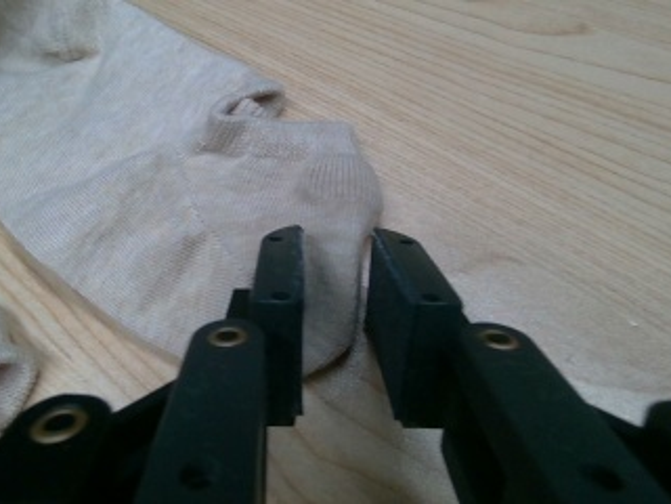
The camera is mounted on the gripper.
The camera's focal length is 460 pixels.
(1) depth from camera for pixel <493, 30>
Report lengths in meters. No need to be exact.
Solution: 0.16m
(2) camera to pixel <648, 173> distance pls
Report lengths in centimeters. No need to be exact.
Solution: 13cm
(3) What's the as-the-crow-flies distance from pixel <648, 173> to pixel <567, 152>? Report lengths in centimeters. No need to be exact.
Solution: 2cm
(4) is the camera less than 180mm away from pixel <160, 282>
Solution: yes
